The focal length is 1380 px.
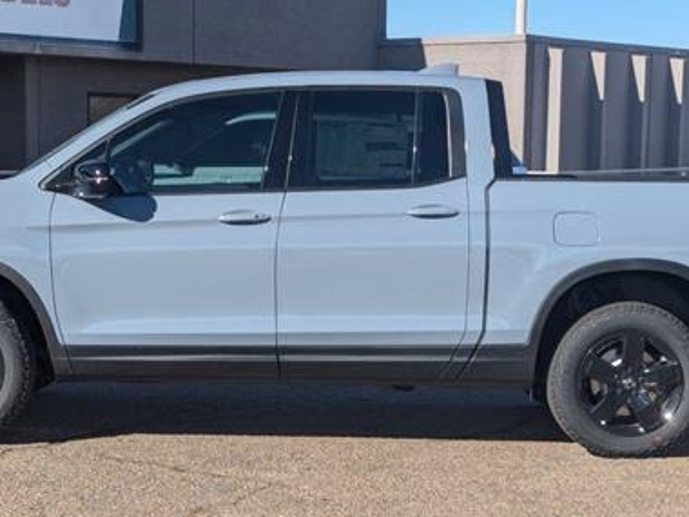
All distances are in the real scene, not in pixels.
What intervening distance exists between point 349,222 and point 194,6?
12.9 metres

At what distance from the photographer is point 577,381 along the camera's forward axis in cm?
722

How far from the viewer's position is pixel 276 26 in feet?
66.6

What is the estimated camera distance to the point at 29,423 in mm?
7999

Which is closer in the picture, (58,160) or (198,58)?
(58,160)

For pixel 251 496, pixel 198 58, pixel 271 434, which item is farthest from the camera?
pixel 198 58

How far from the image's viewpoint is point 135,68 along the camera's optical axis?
63.9 feet

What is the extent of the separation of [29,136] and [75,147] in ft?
37.7

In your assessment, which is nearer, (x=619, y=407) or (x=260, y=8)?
(x=619, y=407)

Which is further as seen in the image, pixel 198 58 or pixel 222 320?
pixel 198 58

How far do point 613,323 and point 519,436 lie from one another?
3.45 ft

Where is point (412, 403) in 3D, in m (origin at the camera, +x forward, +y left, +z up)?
(8.80, -0.44, -0.93)

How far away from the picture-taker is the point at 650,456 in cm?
727

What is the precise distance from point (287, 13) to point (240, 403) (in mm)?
12596

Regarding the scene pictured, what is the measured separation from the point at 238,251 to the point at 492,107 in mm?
1565

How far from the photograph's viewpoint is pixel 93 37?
60.7ft

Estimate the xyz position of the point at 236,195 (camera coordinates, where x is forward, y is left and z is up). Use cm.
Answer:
(725, 57, 33)

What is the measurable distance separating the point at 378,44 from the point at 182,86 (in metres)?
14.2

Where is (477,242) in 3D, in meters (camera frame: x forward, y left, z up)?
(7.13, -0.69, 0.08)

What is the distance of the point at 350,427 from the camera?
26.4 feet

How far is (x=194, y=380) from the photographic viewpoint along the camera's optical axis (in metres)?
7.31

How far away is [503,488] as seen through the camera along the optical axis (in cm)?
666

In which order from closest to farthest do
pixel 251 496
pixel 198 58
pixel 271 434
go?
pixel 251 496 → pixel 271 434 → pixel 198 58
